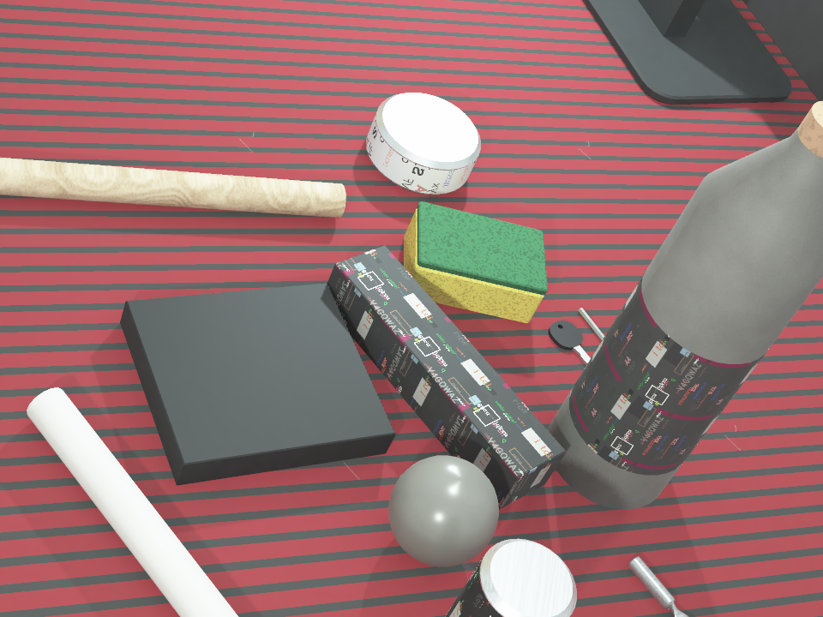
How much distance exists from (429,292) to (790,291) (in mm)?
294

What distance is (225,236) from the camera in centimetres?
104.4

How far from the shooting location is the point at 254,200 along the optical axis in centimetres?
105.0

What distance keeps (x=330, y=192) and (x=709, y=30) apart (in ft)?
1.68

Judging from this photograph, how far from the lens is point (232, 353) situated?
3.102ft

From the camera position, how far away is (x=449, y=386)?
964 mm

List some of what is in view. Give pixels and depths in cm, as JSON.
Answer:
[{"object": "can", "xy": [423, 143], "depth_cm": 112.5}, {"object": "box", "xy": [254, 381], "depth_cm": 93.6}]

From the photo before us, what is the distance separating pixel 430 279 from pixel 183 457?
0.25 meters

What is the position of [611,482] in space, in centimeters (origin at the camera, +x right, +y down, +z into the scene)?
(13.0, 11.4, 97.2)

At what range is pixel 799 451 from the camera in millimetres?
1083

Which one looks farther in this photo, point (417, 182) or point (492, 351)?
point (417, 182)

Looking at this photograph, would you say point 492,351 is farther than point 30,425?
Yes

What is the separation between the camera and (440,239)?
105.5 centimetres

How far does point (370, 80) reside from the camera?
3.981ft

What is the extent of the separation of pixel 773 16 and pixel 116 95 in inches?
22.37

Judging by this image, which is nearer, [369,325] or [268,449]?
[268,449]

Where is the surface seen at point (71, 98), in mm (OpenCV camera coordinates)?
(-248, -153, 1089)

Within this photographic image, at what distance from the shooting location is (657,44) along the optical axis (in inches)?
53.80
